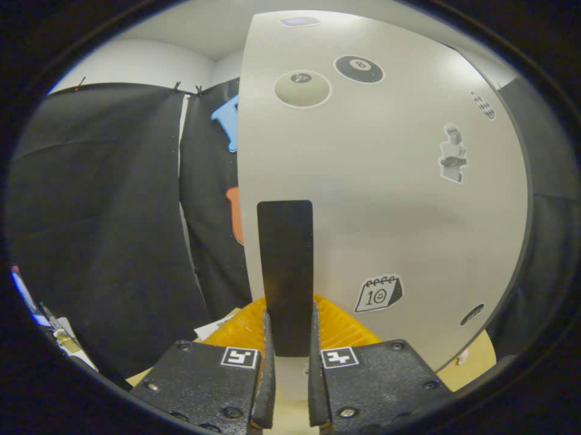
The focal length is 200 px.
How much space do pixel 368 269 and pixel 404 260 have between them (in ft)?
0.116

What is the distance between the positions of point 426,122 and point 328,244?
0.162 m

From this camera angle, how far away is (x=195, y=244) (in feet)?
3.408

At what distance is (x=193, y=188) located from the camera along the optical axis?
3.357 feet

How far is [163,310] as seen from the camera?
790mm

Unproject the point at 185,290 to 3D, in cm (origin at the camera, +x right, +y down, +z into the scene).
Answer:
(-60.3, 47.8, 95.0)

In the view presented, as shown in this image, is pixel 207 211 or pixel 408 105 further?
pixel 207 211

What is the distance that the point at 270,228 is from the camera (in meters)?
0.114

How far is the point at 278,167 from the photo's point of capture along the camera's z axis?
0.166m

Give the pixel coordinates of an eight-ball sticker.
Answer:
[359, 69]

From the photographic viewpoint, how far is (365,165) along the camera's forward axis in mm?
150

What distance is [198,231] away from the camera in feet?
3.353

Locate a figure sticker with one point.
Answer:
(452,154)

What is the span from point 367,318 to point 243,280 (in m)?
0.912

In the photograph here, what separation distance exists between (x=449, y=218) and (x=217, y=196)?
101.3 cm

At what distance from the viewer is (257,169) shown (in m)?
0.169

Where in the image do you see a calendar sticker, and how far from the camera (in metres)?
(378, 293), 0.161 metres

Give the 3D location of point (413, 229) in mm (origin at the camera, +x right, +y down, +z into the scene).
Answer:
(105, 11, 147)

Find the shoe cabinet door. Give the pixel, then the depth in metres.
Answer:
(380,199), 0.150 metres

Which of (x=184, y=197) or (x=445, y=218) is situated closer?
(x=445, y=218)

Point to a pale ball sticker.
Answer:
(302, 89)
